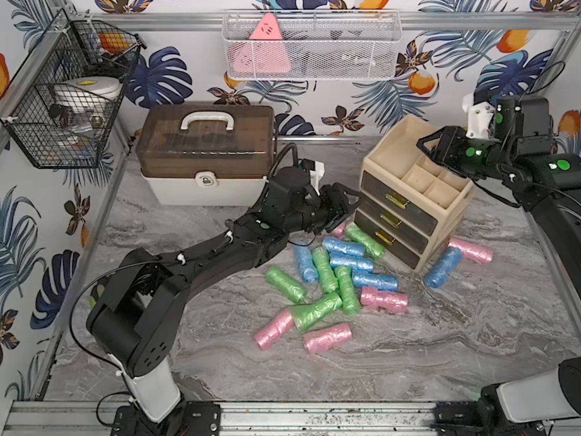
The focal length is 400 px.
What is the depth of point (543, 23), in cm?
96.8
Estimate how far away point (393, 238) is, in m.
0.93
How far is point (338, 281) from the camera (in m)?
0.92
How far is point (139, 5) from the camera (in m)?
0.95
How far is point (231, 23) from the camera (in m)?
0.94
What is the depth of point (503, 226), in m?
1.04
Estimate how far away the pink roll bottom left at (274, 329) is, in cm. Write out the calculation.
Real size: about 9.9 cm
Edge pixels: (257, 346), (292, 312)
Size in the image = sqrt((292 - 257)^2 + (346 - 312)^2) = 49 px
Depth = focal length * real size / size in the image = 400 * 9.9 / 49 = 80.8 cm
